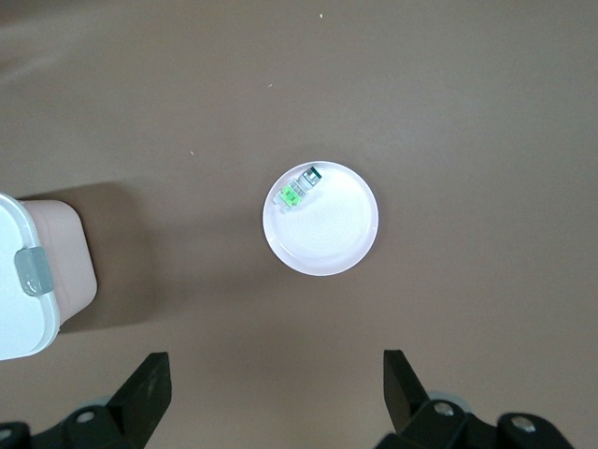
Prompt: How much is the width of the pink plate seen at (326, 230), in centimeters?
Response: 18.6 cm

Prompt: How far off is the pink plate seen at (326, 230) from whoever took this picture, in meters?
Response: 0.596 m

